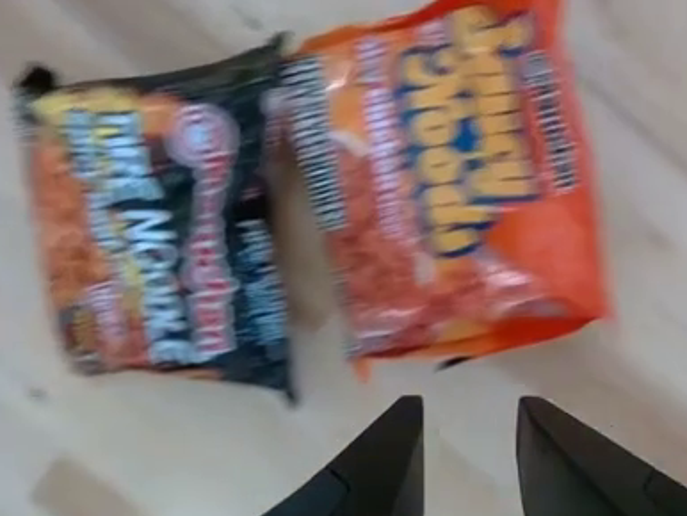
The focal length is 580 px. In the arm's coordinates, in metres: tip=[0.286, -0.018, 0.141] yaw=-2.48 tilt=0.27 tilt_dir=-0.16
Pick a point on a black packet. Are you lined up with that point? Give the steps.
Black packet: pixel (162, 225)
Going straight down, the gripper lands at: (500, 328)
Error right in the picture ≈ -0.132 m
Error up in the picture ≈ 0.037 m
Picture right, in the arm's axes = (cos(yaw), sin(yaw)) = (cos(-2.48), sin(-2.48)) = (-0.789, -0.614)
Picture up, in the arm's axes = (-sin(yaw), cos(yaw)) = (0.614, -0.789)
Move = error right × picture right + error up × picture up = -0.132 × (-0.789, -0.614) + 0.037 × (0.614, -0.789) = (0.127, 0.052) m
Target = tip + move = (0.286, -0.018) + (0.127, 0.052) = (0.413, 0.034) m
Length of the move = √(0.127² + 0.052²) = 0.137 m
Lined up (within 0.02 m)? 0.137 ≥ 0.02, so no
